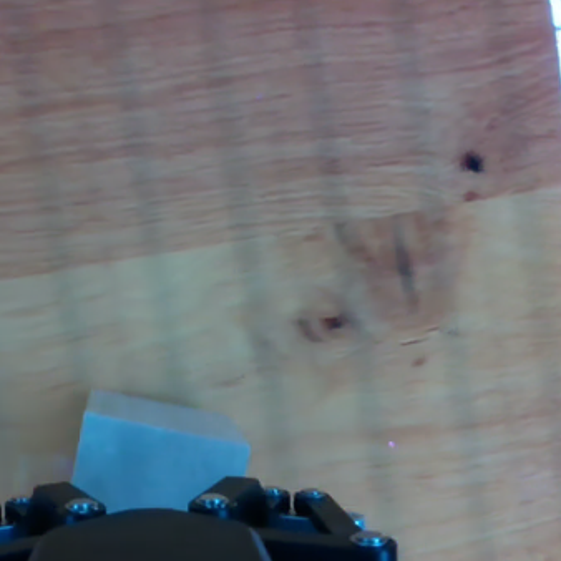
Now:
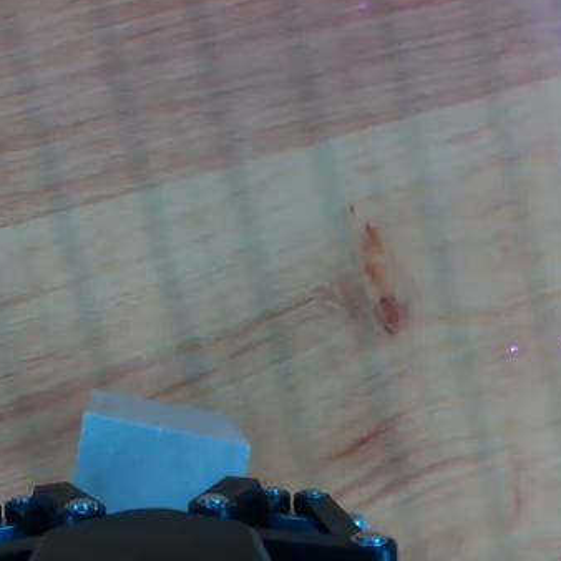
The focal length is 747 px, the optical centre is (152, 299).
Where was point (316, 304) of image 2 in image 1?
out of view
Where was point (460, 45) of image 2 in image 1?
[28, 216]
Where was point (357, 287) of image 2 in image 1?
out of view
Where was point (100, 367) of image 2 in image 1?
out of view
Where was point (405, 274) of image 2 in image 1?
out of view
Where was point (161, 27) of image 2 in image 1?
out of view
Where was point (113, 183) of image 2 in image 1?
out of view
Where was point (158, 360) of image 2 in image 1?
out of view
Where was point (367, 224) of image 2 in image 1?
out of view
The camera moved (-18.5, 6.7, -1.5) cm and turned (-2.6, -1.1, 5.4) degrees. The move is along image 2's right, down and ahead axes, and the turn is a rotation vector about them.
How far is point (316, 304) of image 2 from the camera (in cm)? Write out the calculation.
In image 1: out of view, so can't triangulate
Estimated depth ≈ 33.7 cm
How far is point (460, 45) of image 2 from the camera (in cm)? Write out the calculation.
In image 1: (28, 216)
Lens distortion: small
Corrected for the turn = (28, 216) rotated by (2.6, 1.1, -5.4) degrees = (33, 193)
Disparity in x = 33 − 460 = -427 px
Pixels from centre = 33 − 152 = -119 px
Depth = (focal length × move right − pixels from centre × move ahead) ÷ disparity = (747 × (-18.5) − (-119) × (-1.5)) ÷ (-427) = (-13819.5 − 178.5) ÷ (-427) = -13998 ÷ (-427) = 32.8 cm
